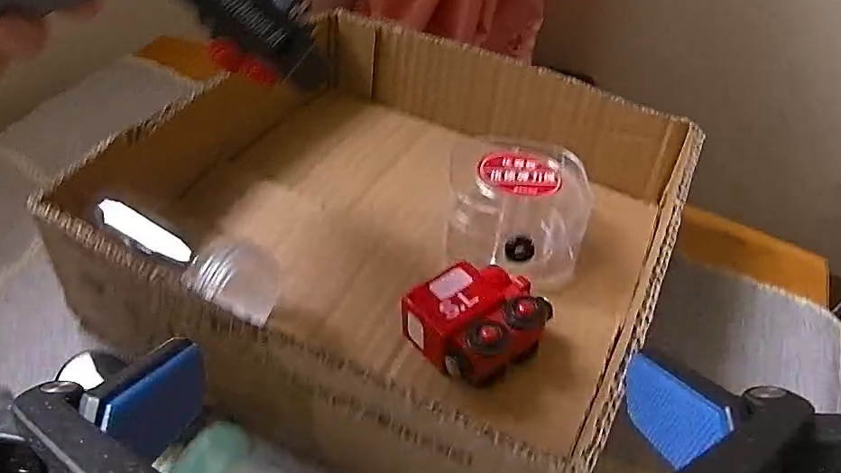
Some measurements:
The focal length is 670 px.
Could a parallel gripper set to 100 mm close around the red toy truck @ <473, 322>? Write 1 for yes and 0 for no. 1
What's nearer the camera in this picture, the red toy truck @ <473, 322> or the cardboard box @ <337, 180>? red toy truck
Need depth of the red label @ <528, 175> from the camera. I need it in mm. Just the number. 342
